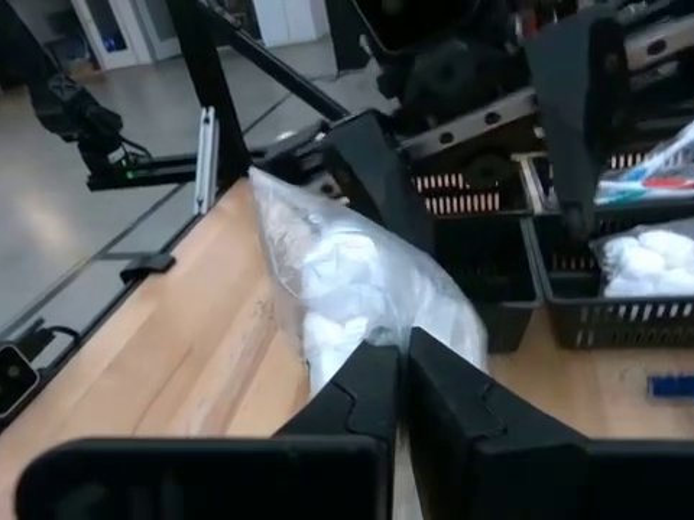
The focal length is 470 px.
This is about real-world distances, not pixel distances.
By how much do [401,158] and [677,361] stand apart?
9.15 inches

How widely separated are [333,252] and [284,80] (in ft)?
1.806

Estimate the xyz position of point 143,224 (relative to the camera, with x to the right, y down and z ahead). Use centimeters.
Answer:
(-117.2, -20.5, 268.0)

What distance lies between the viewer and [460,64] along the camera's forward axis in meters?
0.186

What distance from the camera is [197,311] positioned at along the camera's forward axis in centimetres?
43.6

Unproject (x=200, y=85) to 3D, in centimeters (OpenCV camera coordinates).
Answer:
(-20.0, -23.7, 63.2)

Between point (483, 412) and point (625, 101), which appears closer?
point (483, 412)

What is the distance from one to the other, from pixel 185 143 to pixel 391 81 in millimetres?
3481

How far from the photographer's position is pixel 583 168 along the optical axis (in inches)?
5.34

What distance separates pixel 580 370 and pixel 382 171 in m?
0.209

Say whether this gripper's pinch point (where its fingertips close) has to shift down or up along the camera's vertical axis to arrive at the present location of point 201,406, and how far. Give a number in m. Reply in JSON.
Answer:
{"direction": "down", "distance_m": 0.087}

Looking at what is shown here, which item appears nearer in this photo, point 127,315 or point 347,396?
point 347,396

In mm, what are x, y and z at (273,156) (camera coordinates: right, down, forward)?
(-33, -47, 210)

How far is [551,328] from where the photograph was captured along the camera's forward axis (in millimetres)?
332

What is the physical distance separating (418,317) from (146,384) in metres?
0.320

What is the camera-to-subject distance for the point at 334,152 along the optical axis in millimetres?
188

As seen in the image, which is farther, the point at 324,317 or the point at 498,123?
the point at 498,123

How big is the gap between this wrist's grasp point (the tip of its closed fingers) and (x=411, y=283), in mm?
16

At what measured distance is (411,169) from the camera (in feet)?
0.695

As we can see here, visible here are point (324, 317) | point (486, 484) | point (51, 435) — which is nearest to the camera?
point (486, 484)

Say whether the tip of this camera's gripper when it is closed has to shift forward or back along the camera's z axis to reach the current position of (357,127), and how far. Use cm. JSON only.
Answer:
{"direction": "forward", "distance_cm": 7.8}

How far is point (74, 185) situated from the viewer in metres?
3.471

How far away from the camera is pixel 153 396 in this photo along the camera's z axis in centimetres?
35.2

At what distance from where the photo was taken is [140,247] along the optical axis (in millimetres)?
2421

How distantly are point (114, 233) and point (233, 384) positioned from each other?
2636 mm

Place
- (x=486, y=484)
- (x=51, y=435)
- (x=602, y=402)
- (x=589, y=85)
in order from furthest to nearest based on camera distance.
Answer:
(x=51, y=435) → (x=602, y=402) → (x=589, y=85) → (x=486, y=484)

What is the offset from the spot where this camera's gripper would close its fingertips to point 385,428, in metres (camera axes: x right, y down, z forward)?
(-0.006, 0.003, -0.048)
